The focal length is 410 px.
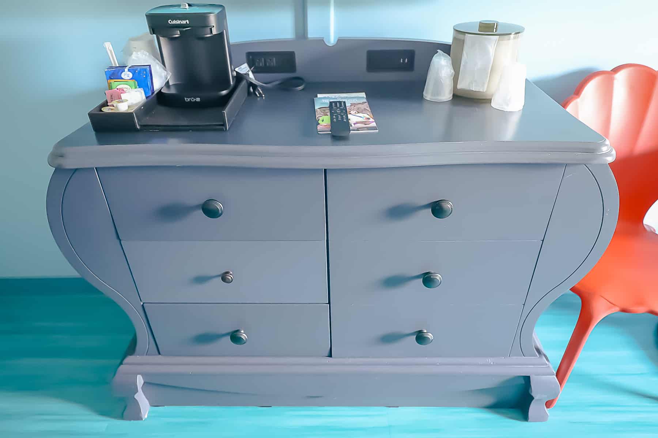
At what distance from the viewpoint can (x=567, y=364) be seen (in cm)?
117

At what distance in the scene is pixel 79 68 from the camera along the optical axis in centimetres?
130

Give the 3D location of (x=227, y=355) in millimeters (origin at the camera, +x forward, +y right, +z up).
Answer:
(1151, -283, -382)

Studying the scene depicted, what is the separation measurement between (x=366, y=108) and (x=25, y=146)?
1.22 meters

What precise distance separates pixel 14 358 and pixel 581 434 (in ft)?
6.02

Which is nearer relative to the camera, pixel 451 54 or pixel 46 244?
pixel 451 54

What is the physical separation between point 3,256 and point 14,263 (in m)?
0.05

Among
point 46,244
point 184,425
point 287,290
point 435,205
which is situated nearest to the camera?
point 435,205

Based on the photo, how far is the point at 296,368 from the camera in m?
1.13

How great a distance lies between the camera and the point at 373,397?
1215mm

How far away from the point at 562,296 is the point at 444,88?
1.04 m

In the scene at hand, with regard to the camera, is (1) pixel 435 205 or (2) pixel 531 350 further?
(2) pixel 531 350

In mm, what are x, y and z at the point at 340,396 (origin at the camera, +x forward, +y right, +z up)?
(1220, 35, -525)

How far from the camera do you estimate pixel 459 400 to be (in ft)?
4.04

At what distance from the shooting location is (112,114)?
0.88m

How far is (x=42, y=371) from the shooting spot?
139cm

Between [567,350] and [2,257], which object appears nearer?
[567,350]

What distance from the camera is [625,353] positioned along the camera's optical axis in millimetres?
1394

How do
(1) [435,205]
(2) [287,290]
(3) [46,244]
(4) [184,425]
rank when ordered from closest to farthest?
(1) [435,205] < (2) [287,290] < (4) [184,425] < (3) [46,244]

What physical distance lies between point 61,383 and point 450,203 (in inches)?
53.4

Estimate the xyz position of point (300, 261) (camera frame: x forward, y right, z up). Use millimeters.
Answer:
(971, -67, -99)

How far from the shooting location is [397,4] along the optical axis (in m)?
1.21

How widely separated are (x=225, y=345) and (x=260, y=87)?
2.36 feet
